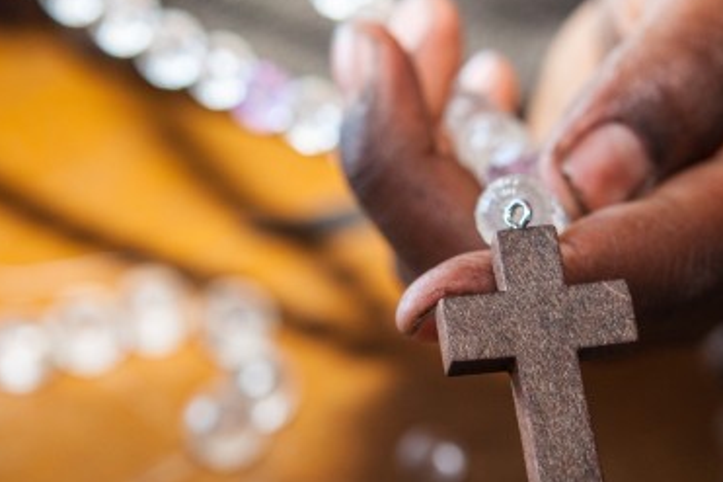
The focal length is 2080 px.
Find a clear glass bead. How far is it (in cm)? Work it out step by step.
Position in the image: (513, 194)
Edges: (476, 209), (562, 205)
Size in the image = √((562 - 476)² + (209 - 205)²) = 86 px
Physical size ≈ 1.0 cm
Distance from the camera = focal length · physical size / size in the image = 2080 · 1.0 / 86 = 24.2 cm
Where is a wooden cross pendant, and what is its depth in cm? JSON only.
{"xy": [546, 379], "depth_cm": 23.9}
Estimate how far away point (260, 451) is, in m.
0.342
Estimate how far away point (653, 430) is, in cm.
34.5
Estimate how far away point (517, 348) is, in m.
0.238
